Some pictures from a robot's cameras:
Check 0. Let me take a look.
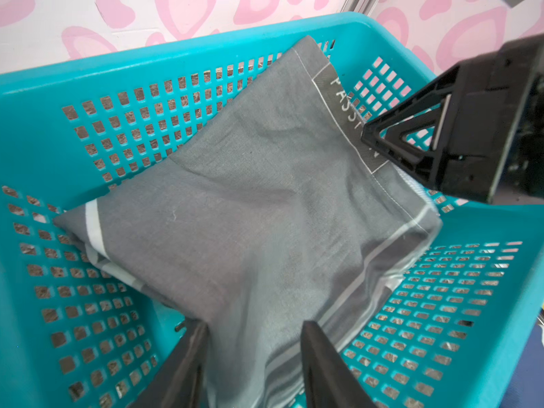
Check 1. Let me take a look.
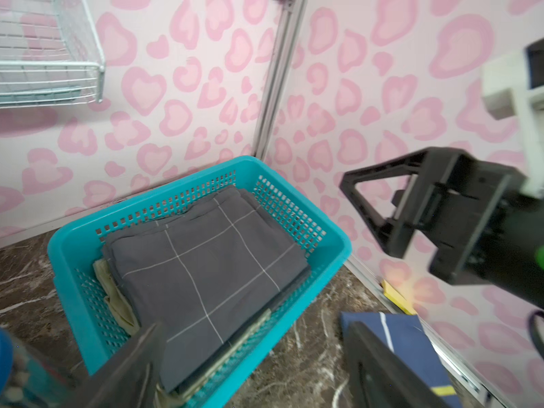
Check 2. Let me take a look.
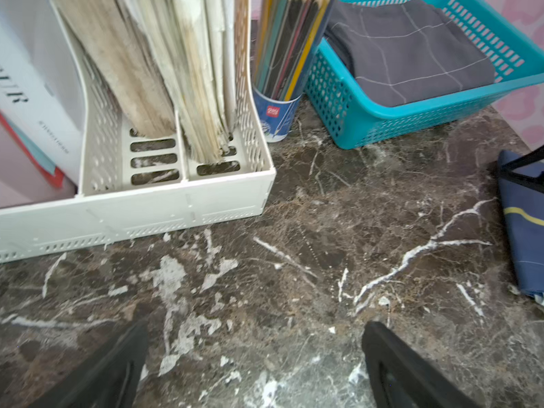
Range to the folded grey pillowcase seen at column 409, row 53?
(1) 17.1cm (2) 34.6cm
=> (2) 34.6cm
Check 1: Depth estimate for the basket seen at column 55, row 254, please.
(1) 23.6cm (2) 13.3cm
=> (1) 23.6cm
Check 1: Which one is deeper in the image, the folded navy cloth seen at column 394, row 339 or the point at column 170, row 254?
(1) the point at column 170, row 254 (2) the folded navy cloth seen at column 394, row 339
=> (2) the folded navy cloth seen at column 394, row 339
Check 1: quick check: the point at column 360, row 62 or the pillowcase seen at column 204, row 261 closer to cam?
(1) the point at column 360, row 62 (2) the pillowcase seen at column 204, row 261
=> (2) the pillowcase seen at column 204, row 261
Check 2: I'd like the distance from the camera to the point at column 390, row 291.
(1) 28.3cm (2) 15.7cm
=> (1) 28.3cm
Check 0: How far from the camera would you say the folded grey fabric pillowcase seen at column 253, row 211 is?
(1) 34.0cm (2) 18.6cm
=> (2) 18.6cm
